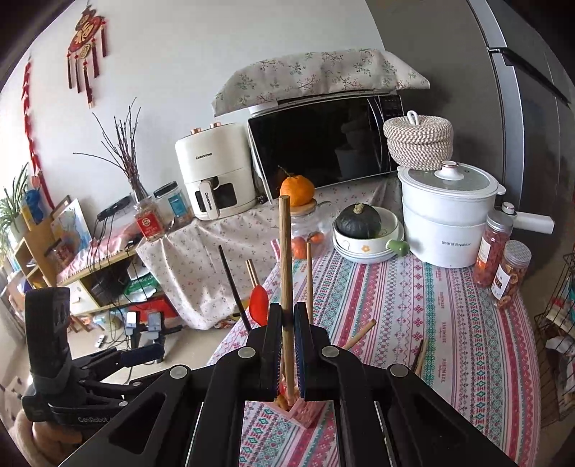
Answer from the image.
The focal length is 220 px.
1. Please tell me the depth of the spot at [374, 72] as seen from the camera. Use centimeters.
41 centimeters
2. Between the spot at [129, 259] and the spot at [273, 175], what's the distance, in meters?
0.75 meters
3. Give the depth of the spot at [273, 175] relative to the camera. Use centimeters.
58 centimeters
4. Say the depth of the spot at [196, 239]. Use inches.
28 inches
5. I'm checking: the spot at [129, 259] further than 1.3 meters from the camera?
no
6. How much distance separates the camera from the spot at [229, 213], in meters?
0.68 meters
